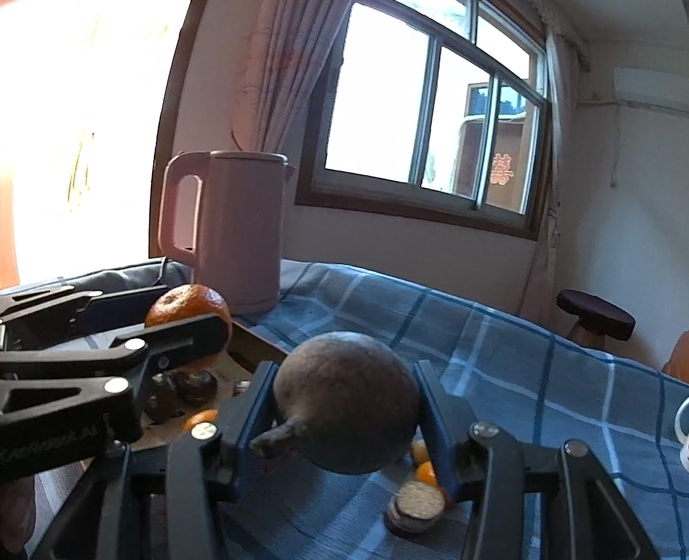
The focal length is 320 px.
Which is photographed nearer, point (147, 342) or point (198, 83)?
point (147, 342)

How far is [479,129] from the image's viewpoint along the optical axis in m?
1.660

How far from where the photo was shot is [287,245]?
123.9 cm

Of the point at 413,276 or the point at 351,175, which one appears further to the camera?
the point at 413,276

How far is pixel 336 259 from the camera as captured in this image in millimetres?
1366

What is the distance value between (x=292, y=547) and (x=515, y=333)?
1.220 feet

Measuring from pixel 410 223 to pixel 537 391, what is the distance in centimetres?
123.7

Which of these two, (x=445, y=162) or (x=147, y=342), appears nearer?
(x=147, y=342)

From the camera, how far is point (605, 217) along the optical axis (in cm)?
180.1

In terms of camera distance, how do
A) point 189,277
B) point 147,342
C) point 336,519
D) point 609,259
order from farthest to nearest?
point 609,259
point 189,277
point 336,519
point 147,342

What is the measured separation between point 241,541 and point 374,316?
34.3 centimetres

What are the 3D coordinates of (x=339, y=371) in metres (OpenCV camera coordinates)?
(-0.001, 0.026, 0.088)

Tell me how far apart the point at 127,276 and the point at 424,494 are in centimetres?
48.3

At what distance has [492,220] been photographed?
1.804 meters

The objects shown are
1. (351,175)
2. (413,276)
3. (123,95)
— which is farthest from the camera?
(413,276)

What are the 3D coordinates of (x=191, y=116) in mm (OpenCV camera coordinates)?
(-520, -562, 905)

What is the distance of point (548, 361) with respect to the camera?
35.0 centimetres

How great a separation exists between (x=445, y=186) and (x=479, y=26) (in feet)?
3.781

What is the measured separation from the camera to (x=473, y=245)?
176.6cm

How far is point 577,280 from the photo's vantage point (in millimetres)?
2040

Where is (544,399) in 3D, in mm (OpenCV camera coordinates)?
(241, 142, 312)

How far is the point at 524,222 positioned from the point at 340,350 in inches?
94.59

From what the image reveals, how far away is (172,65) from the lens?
800mm
